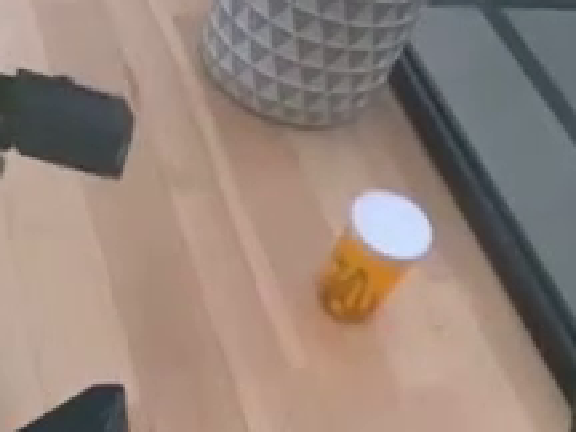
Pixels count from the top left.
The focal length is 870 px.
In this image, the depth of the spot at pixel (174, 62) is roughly 59.1 cm.
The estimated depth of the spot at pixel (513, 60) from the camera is 245.0 cm.
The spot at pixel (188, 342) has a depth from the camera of 44.8 cm.
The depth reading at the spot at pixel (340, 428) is 44.2 cm.
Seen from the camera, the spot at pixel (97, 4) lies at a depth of 60.6 cm.
